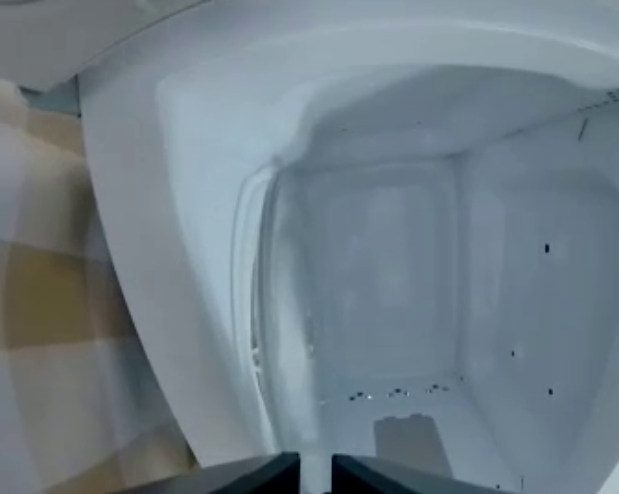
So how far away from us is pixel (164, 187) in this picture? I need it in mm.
71 millimeters
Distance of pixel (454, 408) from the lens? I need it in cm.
25.9 centimeters
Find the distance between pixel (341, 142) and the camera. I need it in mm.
255 millimeters
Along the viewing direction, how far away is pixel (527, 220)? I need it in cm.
19.4 centimeters
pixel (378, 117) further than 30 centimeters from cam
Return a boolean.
false
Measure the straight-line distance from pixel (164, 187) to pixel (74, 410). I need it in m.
0.071 meters
